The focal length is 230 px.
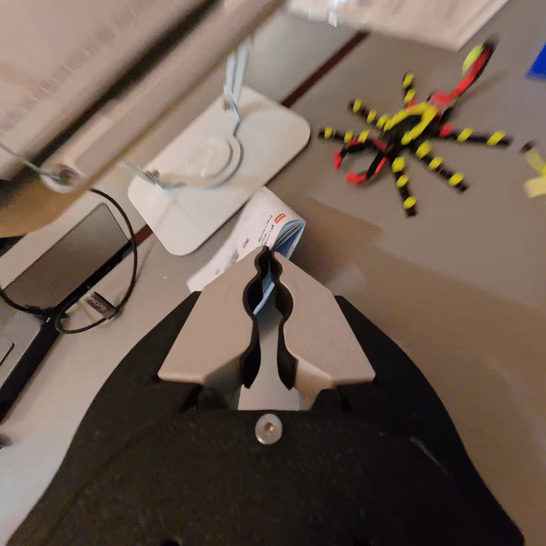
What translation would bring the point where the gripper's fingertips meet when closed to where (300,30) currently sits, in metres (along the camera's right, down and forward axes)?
(0.040, -0.339, 0.182)

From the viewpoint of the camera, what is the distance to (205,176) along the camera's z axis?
0.280 m

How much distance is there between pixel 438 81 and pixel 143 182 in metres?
0.376

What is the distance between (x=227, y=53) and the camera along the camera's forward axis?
14.6cm

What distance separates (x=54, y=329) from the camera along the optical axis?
0.274m

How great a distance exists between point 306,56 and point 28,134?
0.346 m

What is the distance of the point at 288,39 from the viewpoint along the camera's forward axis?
336 millimetres

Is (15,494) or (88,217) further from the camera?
(88,217)

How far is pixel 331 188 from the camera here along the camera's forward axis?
0.245m

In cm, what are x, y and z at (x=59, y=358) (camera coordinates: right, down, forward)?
(-25.0, 10.0, 26.8)

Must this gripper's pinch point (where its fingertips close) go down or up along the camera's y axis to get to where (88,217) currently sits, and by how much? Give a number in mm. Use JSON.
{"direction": "up", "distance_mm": 66}

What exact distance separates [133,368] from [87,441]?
1.8 centimetres

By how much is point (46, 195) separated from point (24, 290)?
281 millimetres

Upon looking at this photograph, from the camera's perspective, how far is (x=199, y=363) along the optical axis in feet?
0.223

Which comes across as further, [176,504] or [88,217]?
[88,217]

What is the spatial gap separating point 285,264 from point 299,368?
0.058m

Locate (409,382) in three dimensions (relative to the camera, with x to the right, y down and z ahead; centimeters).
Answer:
(3.8, 3.0, 6.4)

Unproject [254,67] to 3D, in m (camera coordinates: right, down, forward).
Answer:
(-0.028, -0.302, 0.338)

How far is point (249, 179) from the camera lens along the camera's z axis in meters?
0.273

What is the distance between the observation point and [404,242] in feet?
0.684

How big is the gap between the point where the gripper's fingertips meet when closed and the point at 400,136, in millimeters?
182

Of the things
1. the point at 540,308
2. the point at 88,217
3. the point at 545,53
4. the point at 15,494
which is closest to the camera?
the point at 540,308

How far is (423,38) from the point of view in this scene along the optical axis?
269 mm

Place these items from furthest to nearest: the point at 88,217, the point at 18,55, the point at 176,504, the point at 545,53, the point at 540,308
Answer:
the point at 88,217, the point at 545,53, the point at 540,308, the point at 18,55, the point at 176,504

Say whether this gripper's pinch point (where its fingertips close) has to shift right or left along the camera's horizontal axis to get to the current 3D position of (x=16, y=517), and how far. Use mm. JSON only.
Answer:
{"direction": "left", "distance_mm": 248}

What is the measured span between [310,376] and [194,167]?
0.973ft

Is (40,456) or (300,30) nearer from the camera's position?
(40,456)
